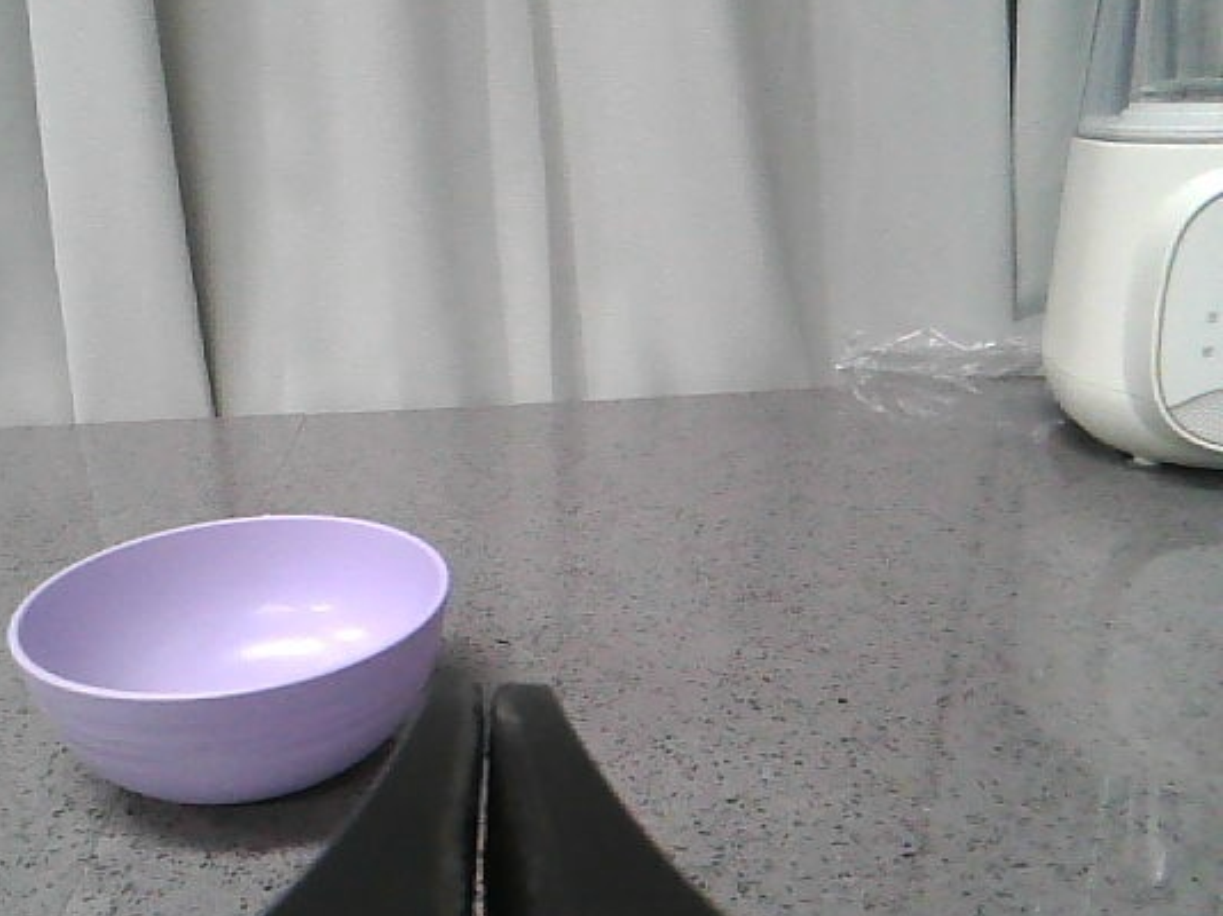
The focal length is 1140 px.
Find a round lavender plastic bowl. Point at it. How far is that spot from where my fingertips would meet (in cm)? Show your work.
Where the fingertips would meet: pixel (490, 769), depth ≈ 12.0 cm
Round lavender plastic bowl: pixel (232, 649), depth ≈ 40.5 cm
Ahead = object depth - fingertip depth = 40.5 - 12.0 = 28.5 cm
Right of the fingertips ≈ -9.1 cm
Down from the fingertips ≈ 2.8 cm
Distance = sqrt(ahead^2 + right^2 + down^2) = sqrt(28.5^2 + (-9.1)^2 + 2.8^2) = 30.0 cm
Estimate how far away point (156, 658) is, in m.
0.393
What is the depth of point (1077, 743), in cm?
36.2
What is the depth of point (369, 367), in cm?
79.0
